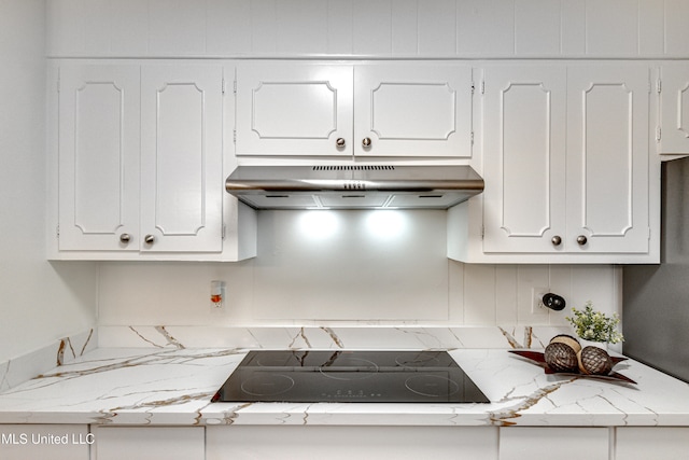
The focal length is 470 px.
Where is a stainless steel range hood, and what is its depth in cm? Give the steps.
Location: (354, 186)
Edge pixels: (225, 186), (481, 186)
Size in the image = 481 - 225 = 256 px
Physical size ~ 73.8 cm
Depth = focal length * physical size / size in the image = 470 * 73.8 / 256 = 135.5 cm
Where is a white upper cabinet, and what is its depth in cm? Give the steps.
Location: (354, 110)
Edge pixels: (238, 108), (470, 110)
Size in the image = sqrt((470 - 238)**2 + (110 - 108)**2) = 232 px
Physical size ~ 73.3 cm
Depth = focal length * physical size / size in the image = 470 * 73.3 / 232 = 148.5 cm
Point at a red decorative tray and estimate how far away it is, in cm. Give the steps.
Location: (549, 371)
Edge pixels: (507, 350), (635, 382)
Size in the image = sqrt((635 - 507)**2 + (382 - 350)**2) = 132 px
Physical size ~ 43.6 cm
Depth = focal length * physical size / size in the image = 470 * 43.6 / 132 = 155.2 cm
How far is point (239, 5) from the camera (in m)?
1.508
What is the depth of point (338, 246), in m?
1.754
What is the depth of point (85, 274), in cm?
167.4
